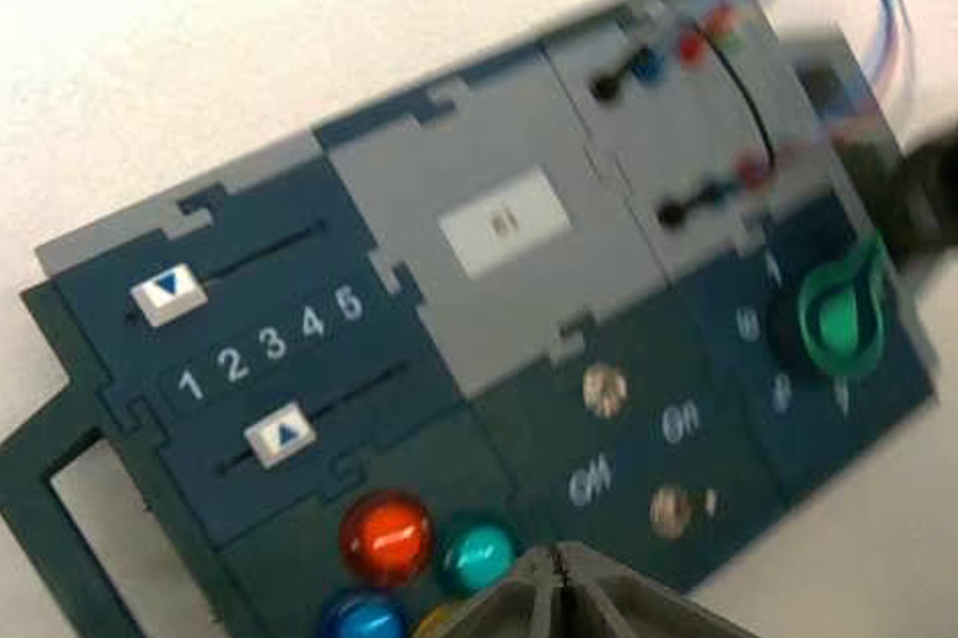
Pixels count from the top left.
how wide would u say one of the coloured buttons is 0.031 m
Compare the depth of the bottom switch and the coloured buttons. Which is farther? the bottom switch
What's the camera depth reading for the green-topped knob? 0.362 m
